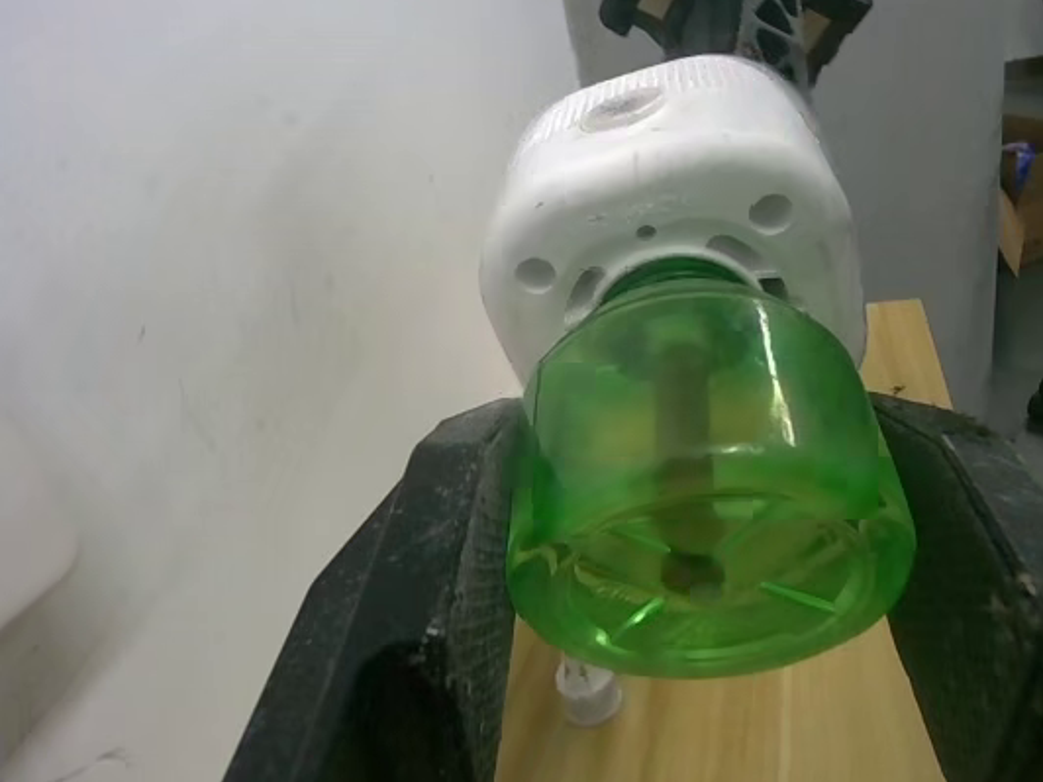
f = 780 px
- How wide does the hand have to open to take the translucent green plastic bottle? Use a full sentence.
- From the image, the width of the translucent green plastic bottle is estimated at 3.9 cm.
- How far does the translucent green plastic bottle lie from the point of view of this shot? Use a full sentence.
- The camera is separated from the translucent green plastic bottle by 7.4 cm.
